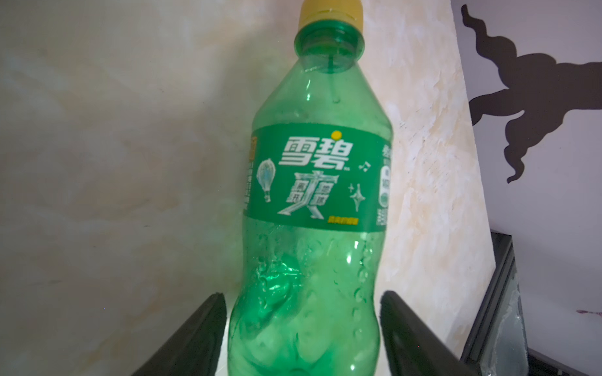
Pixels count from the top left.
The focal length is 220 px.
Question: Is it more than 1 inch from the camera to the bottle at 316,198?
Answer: yes

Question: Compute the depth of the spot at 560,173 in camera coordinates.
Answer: roughly 0.300 meters

